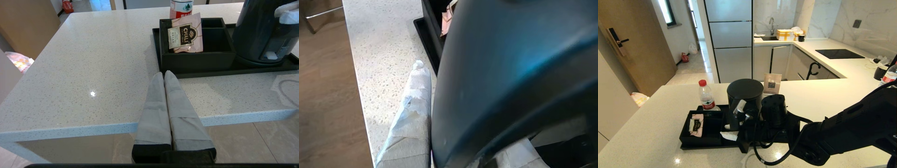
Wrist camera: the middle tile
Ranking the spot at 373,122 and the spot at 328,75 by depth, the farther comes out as the spot at 328,75.
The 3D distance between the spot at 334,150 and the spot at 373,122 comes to 89.7 cm.
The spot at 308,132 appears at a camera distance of 103.8 cm.
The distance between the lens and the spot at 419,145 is 7.8 cm.
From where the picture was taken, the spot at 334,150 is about 98.4 cm away.
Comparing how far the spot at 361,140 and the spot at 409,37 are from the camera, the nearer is the spot at 409,37.
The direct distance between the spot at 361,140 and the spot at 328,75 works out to 47.8 cm.
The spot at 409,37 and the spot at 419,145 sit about 27.8 cm from each other.
